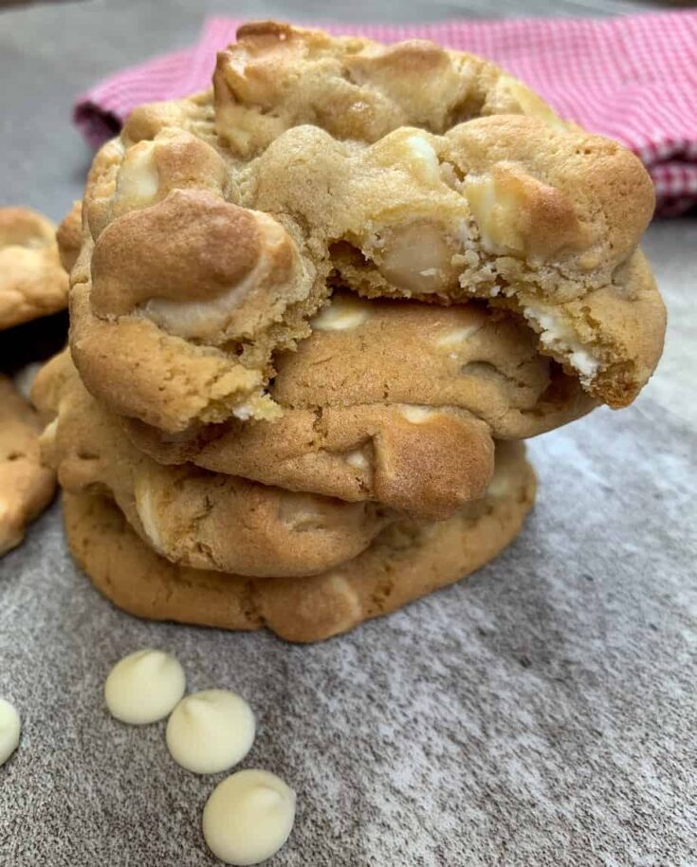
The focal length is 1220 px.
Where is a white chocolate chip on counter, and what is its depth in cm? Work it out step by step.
Pixel: (248, 817)
Edges: (217, 857), (279, 777)
Apparent size = sqrt((279 - 217)**2 + (857 - 777)**2) = 101 px
True size ~ 1.5 cm
Depth = focal length * true size / apparent size = 1220 * 1.5 / 101 = 18.1 cm
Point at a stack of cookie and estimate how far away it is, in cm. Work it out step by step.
Pixel: (333, 331)
Edges: (91, 573), (551, 113)
Apparent size = sqrt((551 - 91)**2 + (573 - 113)**2) = 651 px
True size ~ 9.8 cm
Depth = focal length * true size / apparent size = 1220 * 9.8 / 651 = 18.4 cm
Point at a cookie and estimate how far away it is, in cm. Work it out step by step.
Pixel: (351, 217)
Edges: (85, 246), (650, 198)
Apparent size = sqrt((650 - 85)**2 + (246 - 198)**2) = 567 px
True size ~ 8.3 cm
Depth = focal length * true size / apparent size = 1220 * 8.3 / 567 = 17.9 cm
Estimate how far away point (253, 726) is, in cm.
19.9
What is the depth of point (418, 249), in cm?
17.7
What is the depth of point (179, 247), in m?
0.167
